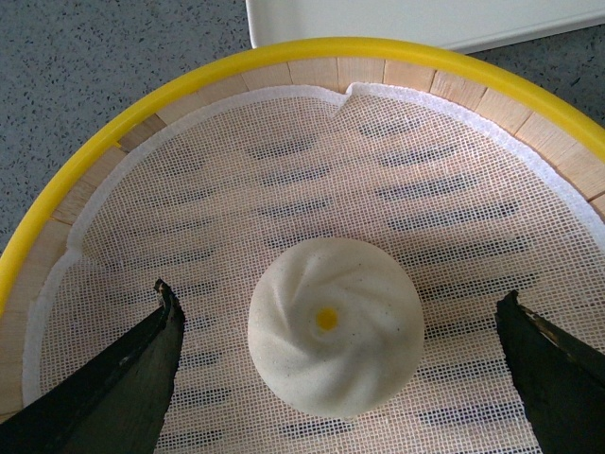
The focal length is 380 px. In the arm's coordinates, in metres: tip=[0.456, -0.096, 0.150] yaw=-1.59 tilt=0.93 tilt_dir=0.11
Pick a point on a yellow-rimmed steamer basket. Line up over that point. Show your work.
Yellow-rimmed steamer basket: at (534, 117)
Going straight down, the gripper lands at: (336, 314)
Offset right in the image ≈ 0.063 m
Offset up in the image ≈ 0.059 m
Image right, in the arm's axes = (cos(yaw), sin(yaw)) = (cos(-1.59), sin(-1.59)) = (-0.019, -1.000)
Image up, in the arm's axes = (-sin(yaw), cos(yaw)) = (1.000, -0.019)
Move = offset right × image right + offset up × image up = 0.063 × (-0.019, -1.000) + 0.059 × (1.000, -0.019) = (0.058, -0.064) m
New position = tip + move = (0.456, -0.096) + (0.058, -0.064) = (0.514, -0.160) m
Length of the move = √(0.058² + (-0.064)²) = 0.086 m
Lined up before the move (within 0.02 m)? 0.086 ≥ 0.02, so no
